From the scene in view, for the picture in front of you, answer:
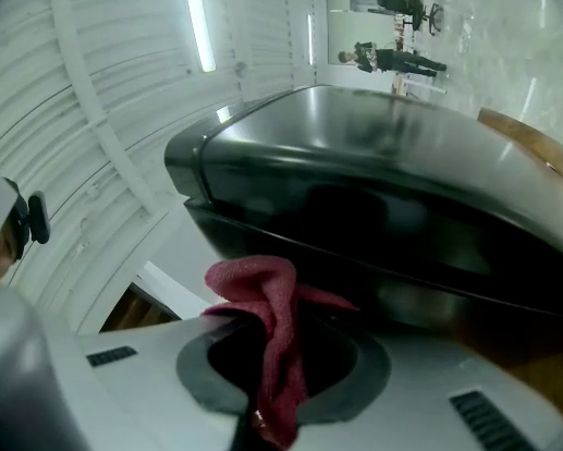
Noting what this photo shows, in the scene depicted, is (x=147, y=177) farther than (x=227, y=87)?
No

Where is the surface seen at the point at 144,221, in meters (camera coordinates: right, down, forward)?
(-1.367, -0.028, 1.366)

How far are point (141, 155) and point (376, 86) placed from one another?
592.3 cm

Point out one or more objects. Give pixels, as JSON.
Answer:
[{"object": "fridge", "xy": [398, 197]}, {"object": "cloth", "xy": [254, 278]}]

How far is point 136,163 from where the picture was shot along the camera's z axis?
43.36 inches

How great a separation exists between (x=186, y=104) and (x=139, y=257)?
1.667 metres

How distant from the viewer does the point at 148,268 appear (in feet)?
4.373

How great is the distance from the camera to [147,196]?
141.2cm

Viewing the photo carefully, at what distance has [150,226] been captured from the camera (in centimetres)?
134.5

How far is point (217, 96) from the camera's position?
5.426 feet

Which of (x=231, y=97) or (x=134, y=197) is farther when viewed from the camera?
(x=231, y=97)

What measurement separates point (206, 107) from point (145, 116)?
0.750 m

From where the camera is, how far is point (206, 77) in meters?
1.399

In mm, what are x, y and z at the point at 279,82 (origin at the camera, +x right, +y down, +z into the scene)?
(-51, -2686, 2476)

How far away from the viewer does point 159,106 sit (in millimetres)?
1160

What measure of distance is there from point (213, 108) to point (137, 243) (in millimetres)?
1764

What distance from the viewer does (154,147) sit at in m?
1.311

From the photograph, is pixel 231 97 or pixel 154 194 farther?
pixel 231 97
